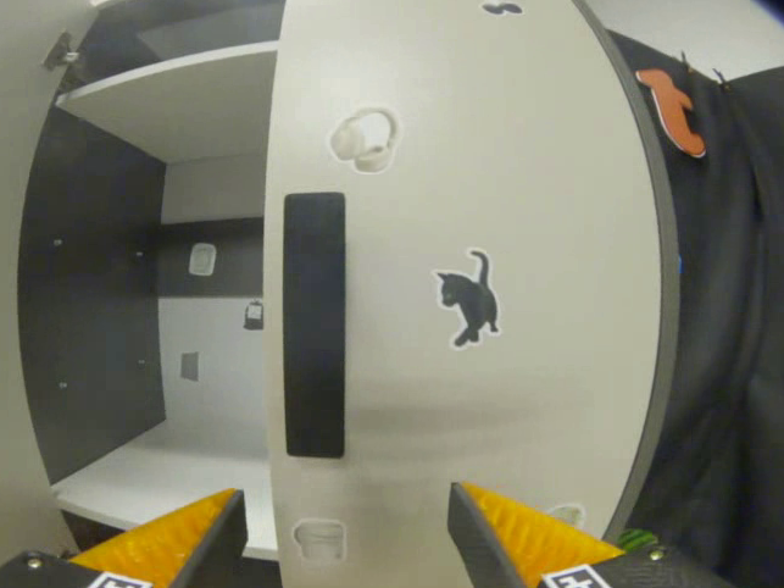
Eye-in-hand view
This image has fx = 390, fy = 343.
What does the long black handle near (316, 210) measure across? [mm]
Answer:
Somewhere near 28 millimeters.
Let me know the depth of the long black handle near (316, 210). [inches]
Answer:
6.7 inches.
